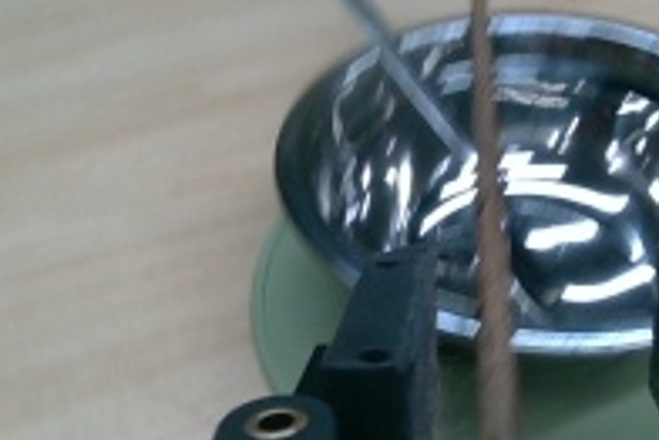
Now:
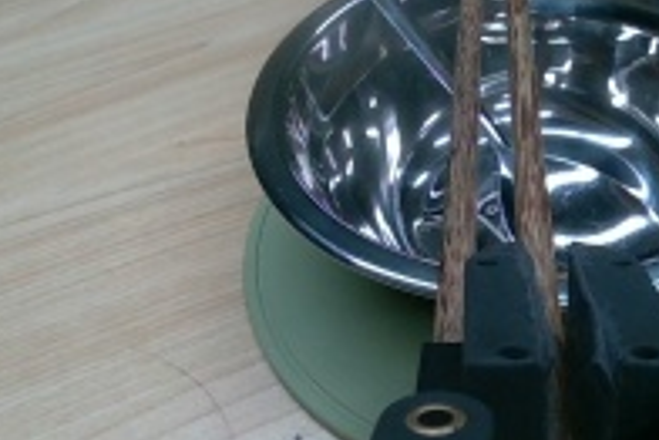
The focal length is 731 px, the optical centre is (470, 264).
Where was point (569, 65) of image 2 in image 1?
[574, 126]
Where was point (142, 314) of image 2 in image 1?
[148, 351]
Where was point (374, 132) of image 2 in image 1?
[391, 172]
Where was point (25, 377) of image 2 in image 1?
[26, 413]
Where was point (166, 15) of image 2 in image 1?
[159, 57]
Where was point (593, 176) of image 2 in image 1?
[595, 230]
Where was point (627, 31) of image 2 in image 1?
[629, 97]
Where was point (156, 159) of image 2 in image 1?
[155, 198]
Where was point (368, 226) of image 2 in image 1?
hidden
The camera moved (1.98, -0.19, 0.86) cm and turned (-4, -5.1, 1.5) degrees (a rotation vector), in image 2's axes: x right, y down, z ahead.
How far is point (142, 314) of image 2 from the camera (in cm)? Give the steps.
Match in image 1: (148, 351)
Lens distortion: small
Without the rotation = (148, 351) rotated by (4, 5.1, -1.5) degrees = (226, 305)
Disparity in x = 226 - 142 = 84 px
Pixels from centre = 226 - 470 = -244 px
Depth = (focal length × move right - pixels from centre × move ahead) / disparity = (731 × 1.98 - (-244) × 0.86) / 84 = (1447.38 - (-209.84)) / 84 = 1657.22 / 84 = 19.7 cm
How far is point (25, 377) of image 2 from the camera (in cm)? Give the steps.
Match in image 1: (26, 413)
Lens distortion: small
Without the rotation = (26, 413) rotated by (4, 5.1, -1.5) degrees = (118, 365)
Disparity in x = 118 - 25 = 93 px
Pixels from centre = 118 - 470 = -352 px
Depth = (focal length × move right - pixels from centre × move ahead) / disparity = (731 × 1.98 - (-352) × 0.86) / 93 = (1447.38 - (-302.72)) / 93 = 1750.1 / 93 = 18.8 cm
